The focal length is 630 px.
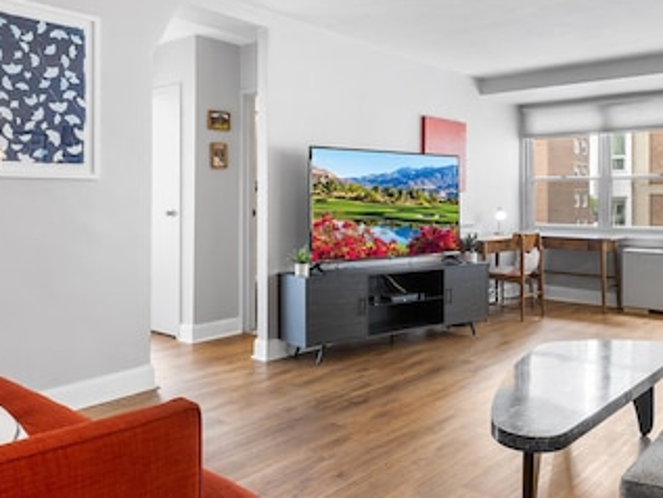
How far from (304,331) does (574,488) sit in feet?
7.46

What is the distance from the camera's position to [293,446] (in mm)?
2986

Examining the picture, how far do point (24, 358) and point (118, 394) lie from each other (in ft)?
1.85

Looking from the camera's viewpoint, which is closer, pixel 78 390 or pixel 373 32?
pixel 78 390

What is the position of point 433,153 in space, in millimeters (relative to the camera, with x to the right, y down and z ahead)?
(955, -879, 5666)

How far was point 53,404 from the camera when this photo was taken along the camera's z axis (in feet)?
7.09

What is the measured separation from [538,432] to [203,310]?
3724 millimetres

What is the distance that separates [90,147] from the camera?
357 centimetres

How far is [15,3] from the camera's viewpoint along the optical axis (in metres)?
3.25

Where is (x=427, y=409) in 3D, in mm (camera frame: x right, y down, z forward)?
(533, 857, 3416)

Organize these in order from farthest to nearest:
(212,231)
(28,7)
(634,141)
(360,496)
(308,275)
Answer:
(634,141)
(212,231)
(308,275)
(28,7)
(360,496)

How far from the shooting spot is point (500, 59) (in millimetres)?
5544

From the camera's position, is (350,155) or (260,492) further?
(350,155)

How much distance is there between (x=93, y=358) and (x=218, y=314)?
70.1 inches

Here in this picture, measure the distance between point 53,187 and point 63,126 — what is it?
1.06 ft

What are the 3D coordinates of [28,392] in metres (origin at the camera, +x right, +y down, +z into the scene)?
(-1.01, 0.48, 2.31)

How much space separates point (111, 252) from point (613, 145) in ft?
17.2

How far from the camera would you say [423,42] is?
503 centimetres

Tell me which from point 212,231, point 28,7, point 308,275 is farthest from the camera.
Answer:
point 212,231

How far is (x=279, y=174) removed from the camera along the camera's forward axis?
457 cm

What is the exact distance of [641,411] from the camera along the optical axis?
9.41 ft

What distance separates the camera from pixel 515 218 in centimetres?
721

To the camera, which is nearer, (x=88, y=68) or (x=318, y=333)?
(x=88, y=68)
